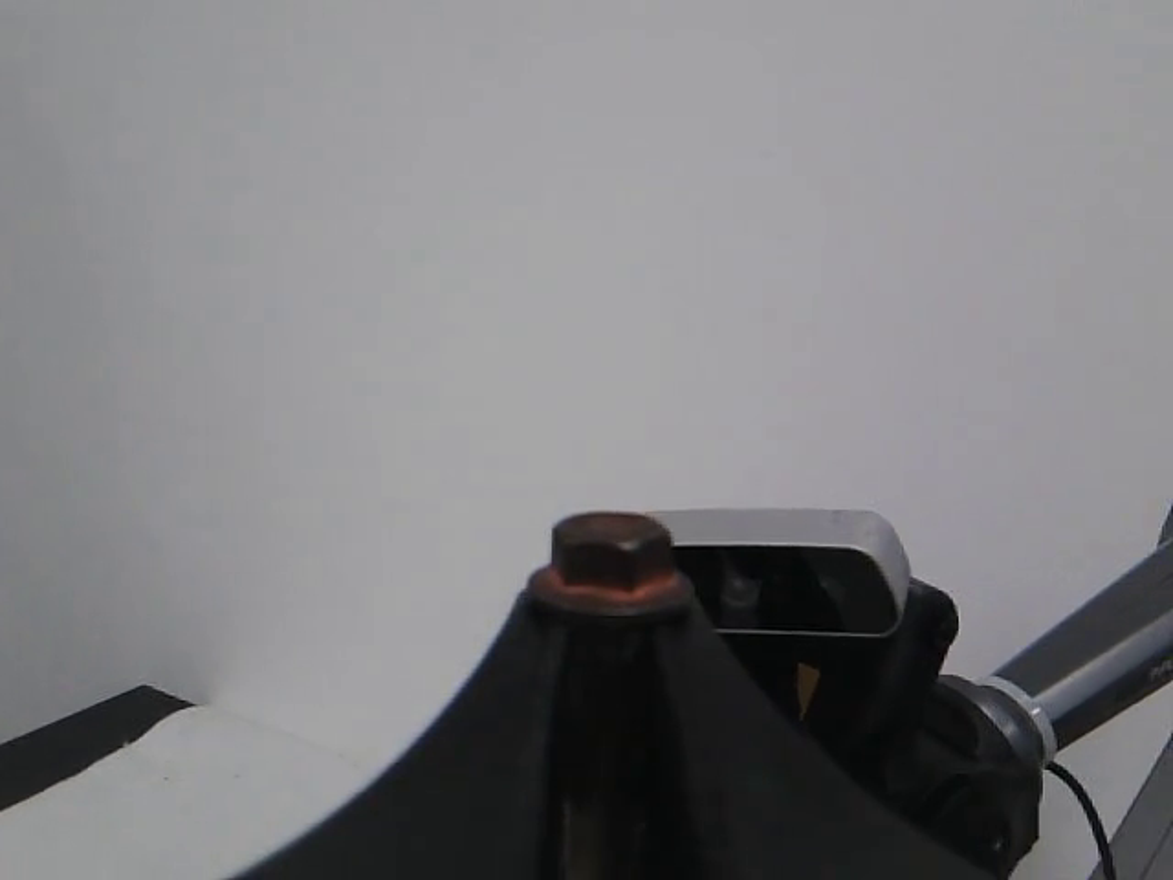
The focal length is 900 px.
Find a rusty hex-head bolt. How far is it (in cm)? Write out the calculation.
Location: (620, 550)
Edges: (552, 551), (671, 551)
Size in pixels = 671 − 552 = 119 px
Physical size ≈ 1.4 cm
Depth = focal length × physical size ÷ size in pixels = 900 × 1.4 ÷ 119 = 10.6 cm
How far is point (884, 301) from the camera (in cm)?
61.4
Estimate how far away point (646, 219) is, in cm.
64.9
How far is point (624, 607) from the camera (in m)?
0.100
